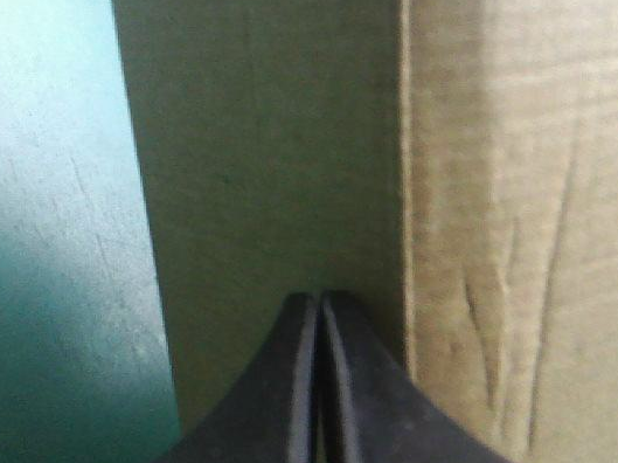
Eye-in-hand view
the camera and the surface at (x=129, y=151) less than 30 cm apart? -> No
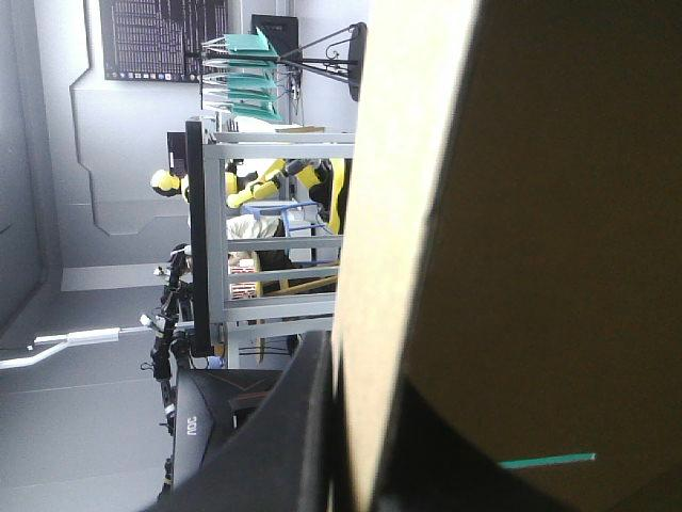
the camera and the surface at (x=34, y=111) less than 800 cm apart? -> Yes
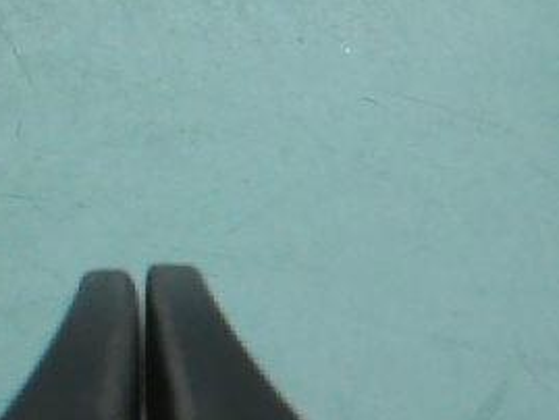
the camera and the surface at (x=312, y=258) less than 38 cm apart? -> Yes
